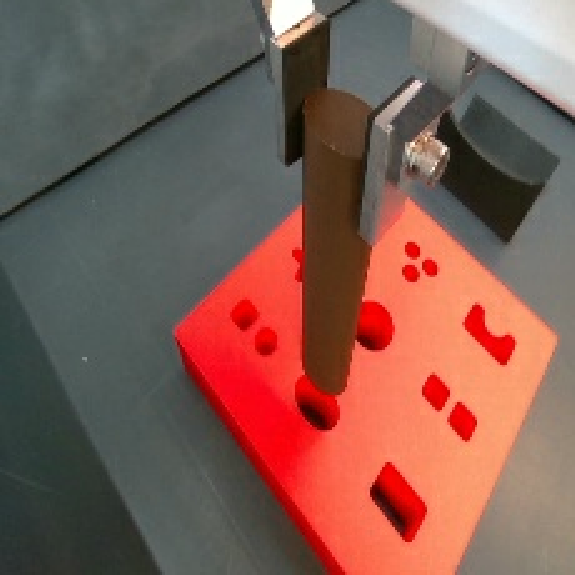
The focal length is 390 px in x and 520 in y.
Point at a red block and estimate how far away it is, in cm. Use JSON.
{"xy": [263, 398], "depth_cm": 28.5}
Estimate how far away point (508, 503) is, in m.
0.316
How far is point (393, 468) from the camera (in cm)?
27.5
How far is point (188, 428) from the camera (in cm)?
31.7
